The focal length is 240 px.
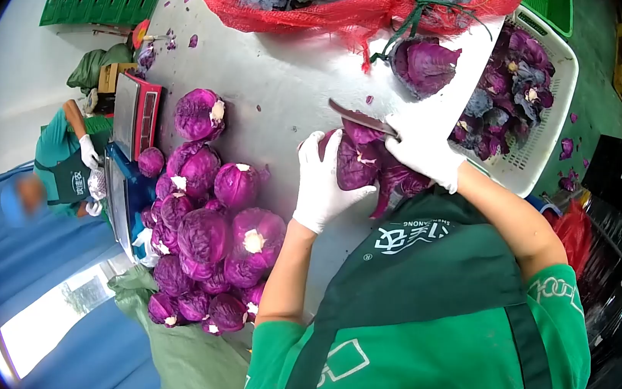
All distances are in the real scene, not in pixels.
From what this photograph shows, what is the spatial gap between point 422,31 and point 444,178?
0.28m

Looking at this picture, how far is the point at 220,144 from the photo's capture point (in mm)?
581

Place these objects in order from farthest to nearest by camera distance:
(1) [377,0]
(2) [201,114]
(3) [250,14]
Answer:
(2) [201,114] → (3) [250,14] → (1) [377,0]

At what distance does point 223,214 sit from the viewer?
53.4 centimetres

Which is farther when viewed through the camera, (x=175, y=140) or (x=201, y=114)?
(x=175, y=140)

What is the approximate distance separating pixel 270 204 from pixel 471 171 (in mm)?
429

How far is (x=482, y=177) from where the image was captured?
0.833 ft

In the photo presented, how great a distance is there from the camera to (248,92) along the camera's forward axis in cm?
49.2

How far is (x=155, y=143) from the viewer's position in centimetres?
67.8

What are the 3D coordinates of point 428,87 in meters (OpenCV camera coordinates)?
(0.198, -0.180, 0.334)

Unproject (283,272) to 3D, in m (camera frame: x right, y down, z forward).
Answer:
(-0.042, 0.121, 0.349)

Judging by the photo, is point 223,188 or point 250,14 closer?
point 250,14

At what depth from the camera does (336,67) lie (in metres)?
0.41

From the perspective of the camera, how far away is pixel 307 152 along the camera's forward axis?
0.36 m

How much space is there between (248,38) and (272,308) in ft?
1.80

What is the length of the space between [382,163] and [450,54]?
0.767 feet

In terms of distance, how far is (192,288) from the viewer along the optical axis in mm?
558

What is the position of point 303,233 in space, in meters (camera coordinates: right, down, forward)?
(-0.011, 0.057, 0.346)

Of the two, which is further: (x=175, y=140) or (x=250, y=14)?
(x=175, y=140)

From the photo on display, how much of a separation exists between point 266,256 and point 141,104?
590mm

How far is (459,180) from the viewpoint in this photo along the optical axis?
267 millimetres

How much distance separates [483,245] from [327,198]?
0.732 ft

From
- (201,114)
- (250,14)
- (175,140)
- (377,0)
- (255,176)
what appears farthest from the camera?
(175,140)
